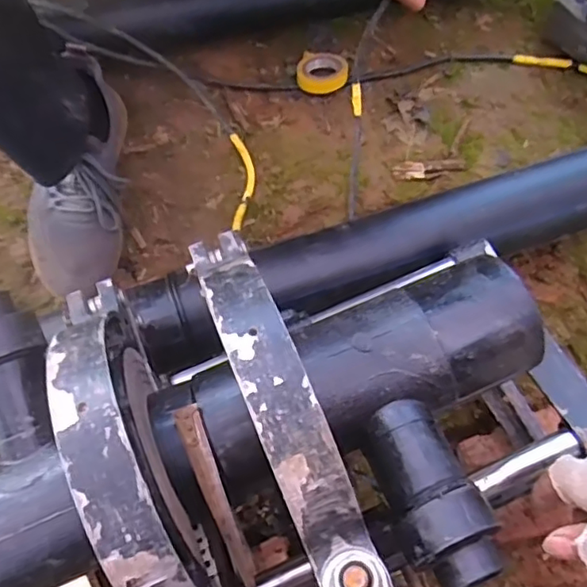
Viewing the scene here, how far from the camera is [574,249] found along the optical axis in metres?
0.72

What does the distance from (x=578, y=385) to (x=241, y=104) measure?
541 mm

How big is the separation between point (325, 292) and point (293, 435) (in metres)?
0.29

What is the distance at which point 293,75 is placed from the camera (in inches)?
32.25

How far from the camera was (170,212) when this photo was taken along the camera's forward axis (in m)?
0.75

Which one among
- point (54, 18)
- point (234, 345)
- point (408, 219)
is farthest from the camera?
point (54, 18)

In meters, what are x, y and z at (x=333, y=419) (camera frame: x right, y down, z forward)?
(0.025, 0.079, 0.381)

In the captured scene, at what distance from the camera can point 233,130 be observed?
0.78 meters

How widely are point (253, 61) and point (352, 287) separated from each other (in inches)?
15.84

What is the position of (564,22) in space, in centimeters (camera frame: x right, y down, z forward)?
(34.9, -34.9, 77.8)

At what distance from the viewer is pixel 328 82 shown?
806 mm

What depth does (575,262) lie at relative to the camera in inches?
28.45

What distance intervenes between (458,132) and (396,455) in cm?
52.7

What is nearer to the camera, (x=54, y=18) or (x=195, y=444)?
(x=195, y=444)

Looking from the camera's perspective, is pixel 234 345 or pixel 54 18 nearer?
pixel 234 345

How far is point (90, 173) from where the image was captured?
65.4cm

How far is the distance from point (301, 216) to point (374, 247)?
0.17 m

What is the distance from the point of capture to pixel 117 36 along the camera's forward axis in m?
0.72

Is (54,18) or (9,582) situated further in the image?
(54,18)

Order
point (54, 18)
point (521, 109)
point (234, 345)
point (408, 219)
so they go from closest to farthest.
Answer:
point (234, 345), point (408, 219), point (54, 18), point (521, 109)

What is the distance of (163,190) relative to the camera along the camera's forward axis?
75.8cm

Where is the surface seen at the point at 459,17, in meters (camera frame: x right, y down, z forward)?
(0.239, -0.397, 0.868)

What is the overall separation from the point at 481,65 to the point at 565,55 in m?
0.12
